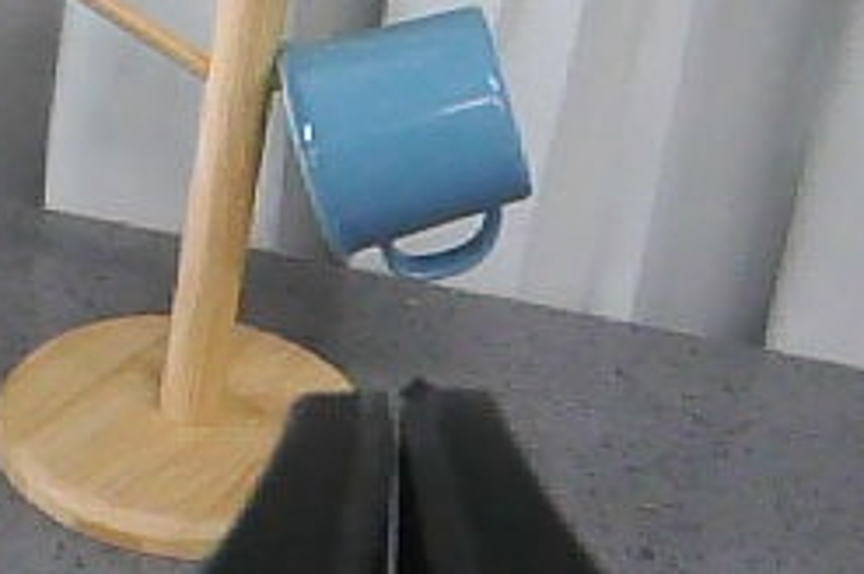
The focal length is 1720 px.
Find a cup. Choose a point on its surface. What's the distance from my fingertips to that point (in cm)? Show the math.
Where the fingertips would meet: pixel (431, 572), depth ≈ 11.7 cm
Cup: pixel (404, 120), depth ≈ 53.4 cm
Ahead = object depth − fingertip depth = 53.4 − 11.7 = 41.7 cm
Right of the fingertips ≈ 0.2 cm
Down from the fingertips ≈ -2.5 cm
Total distance = √(ahead² + right² + down²) = √(41.7² + 0.2² + (-2.5)²) = 41.8 cm
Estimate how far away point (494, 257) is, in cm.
73.1
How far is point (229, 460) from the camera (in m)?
0.574
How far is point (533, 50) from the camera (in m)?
0.690
